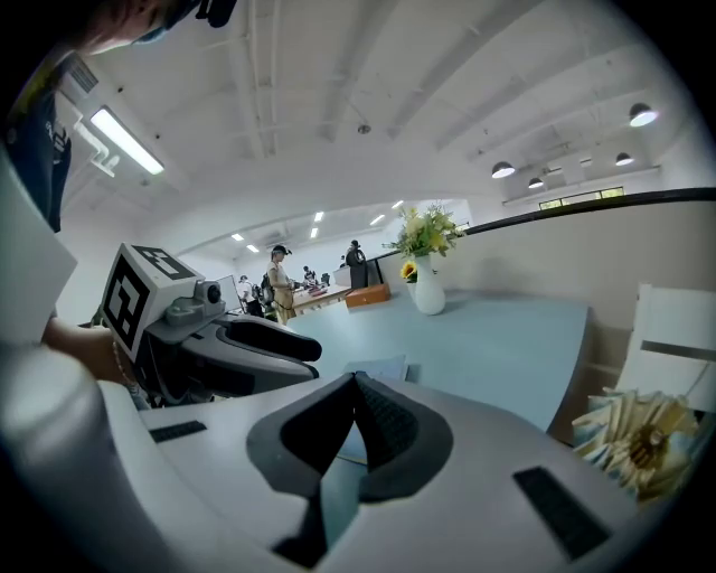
camera-to-book located at (378,367) distance	0.33 m.
distance between the book located at (378,367) and the spot at pixel (471,232)	0.62 m.
the spot at pixel (359,231) or the spot at pixel (339,153) in front	The spot at pixel (339,153).
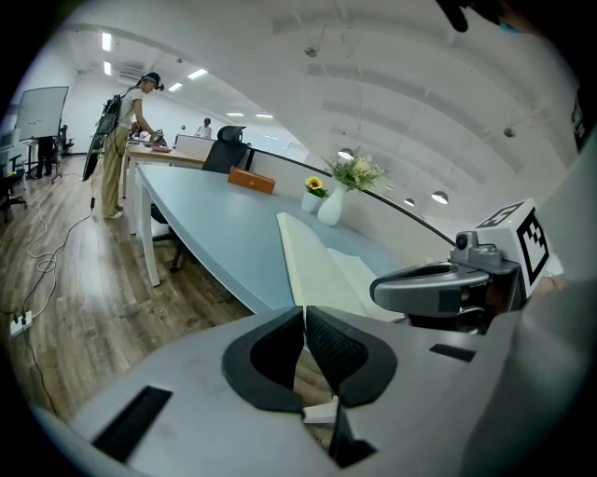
camera-to-orange box located at (254,180) distance	0.68 m.
distance between the orange box located at (254,180) and the spot at pixel (214,224)	0.51 m.
the spot at pixel (342,152) or the spot at pixel (247,157) in front	The spot at pixel (247,157).
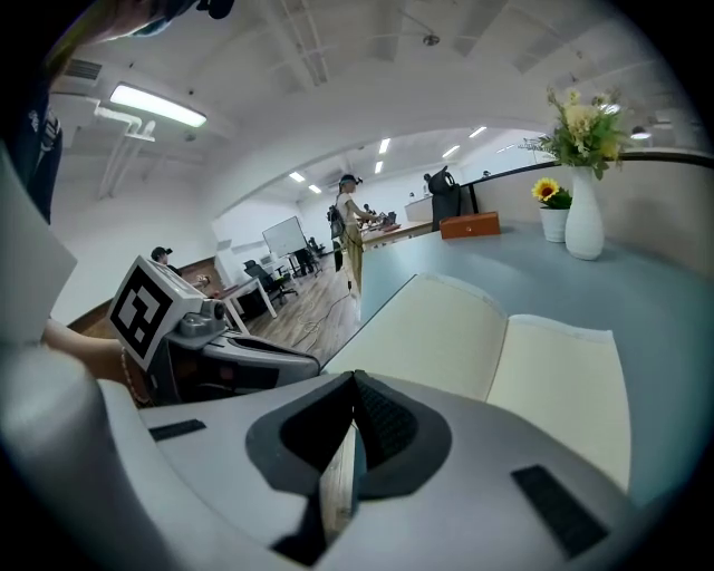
camera-to-spot at pixel (468,354) distance	0.14 m.
distance between the spot at pixel (500,272) and the spot at pixel (333,190)	5.17 m.
the spot at pixel (374,298) or the spot at pixel (242,269) in front	The spot at pixel (374,298).
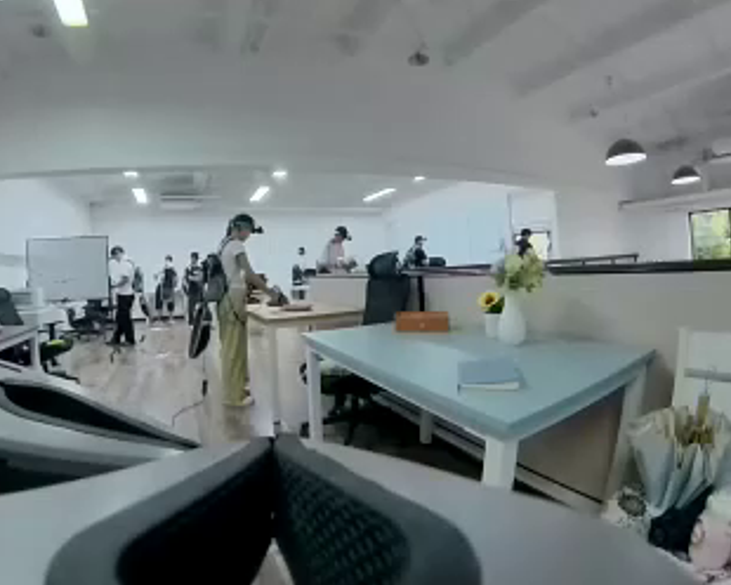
camera-to-book located at (491,378) distance	0.94 m.
distance between the book located at (491,378) and the spot at pixel (88,248)	4.60 m.
the spot at pixel (239,168) or the spot at pixel (453,147) in front	The spot at pixel (239,168).
